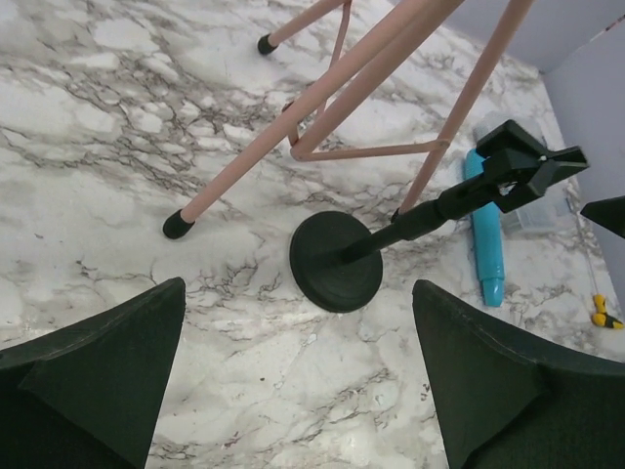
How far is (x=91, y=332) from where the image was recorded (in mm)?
92

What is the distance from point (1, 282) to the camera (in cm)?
26.6

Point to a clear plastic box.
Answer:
(534,208)

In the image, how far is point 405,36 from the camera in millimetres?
266

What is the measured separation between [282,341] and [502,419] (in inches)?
11.47

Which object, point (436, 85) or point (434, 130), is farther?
point (436, 85)

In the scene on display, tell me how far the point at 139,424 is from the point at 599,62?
41.15 inches

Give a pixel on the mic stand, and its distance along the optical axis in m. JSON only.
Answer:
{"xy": [338, 262], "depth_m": 0.392}

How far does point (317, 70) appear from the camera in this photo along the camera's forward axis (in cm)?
49.8

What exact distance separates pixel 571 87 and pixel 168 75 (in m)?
0.87

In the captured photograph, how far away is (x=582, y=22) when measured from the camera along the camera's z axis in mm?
778

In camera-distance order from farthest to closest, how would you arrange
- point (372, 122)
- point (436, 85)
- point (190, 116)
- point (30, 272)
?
point (436, 85) > point (372, 122) > point (190, 116) > point (30, 272)

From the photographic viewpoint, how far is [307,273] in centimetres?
37.6

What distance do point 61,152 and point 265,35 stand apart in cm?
25.6

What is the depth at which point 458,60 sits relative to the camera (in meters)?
0.70

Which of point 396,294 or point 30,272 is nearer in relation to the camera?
point 30,272

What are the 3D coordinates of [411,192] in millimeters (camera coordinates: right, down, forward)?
(104, -50, 414)

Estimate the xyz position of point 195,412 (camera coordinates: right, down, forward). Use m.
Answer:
(-0.095, 0.137, 0.300)

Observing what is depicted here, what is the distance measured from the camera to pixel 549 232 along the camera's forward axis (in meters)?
0.60
